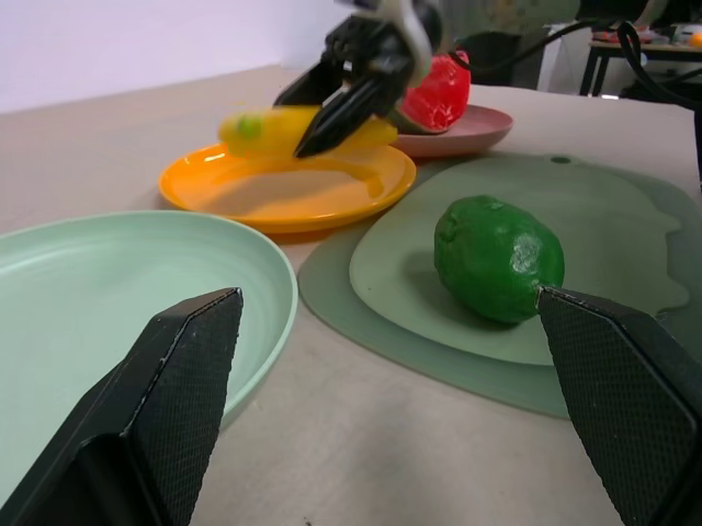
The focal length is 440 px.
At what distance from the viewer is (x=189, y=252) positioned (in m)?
0.25

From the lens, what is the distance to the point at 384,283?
22.8 cm

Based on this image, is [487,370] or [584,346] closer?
[584,346]

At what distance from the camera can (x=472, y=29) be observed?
300 mm

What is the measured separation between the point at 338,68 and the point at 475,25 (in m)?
0.10

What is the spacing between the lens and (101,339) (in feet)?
0.63

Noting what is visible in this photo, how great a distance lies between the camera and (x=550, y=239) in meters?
0.18

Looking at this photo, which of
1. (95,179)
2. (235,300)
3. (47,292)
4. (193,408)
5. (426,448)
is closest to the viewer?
(193,408)

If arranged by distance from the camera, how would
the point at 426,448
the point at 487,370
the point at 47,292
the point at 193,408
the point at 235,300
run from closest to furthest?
the point at 193,408 < the point at 235,300 < the point at 426,448 < the point at 487,370 < the point at 47,292

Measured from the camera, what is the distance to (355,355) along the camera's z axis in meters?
0.19

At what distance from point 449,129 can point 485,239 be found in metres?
0.33

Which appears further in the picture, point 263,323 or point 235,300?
point 263,323

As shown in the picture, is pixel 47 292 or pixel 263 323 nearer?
pixel 263 323

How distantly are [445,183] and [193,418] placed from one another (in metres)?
0.31

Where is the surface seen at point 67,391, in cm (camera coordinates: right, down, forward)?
(-11.2, 5.0, 16.8)

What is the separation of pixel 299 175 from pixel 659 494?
33.6 centimetres

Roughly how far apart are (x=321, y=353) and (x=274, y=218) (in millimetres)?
102

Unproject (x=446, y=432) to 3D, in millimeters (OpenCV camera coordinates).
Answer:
(35, 61, 157)

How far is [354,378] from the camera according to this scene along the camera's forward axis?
180 millimetres

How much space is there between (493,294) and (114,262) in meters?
0.20

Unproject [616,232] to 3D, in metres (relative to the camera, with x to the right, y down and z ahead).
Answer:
(0.172, -0.022, 0.275)

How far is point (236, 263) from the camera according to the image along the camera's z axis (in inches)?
9.23

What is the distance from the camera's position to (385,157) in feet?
1.21
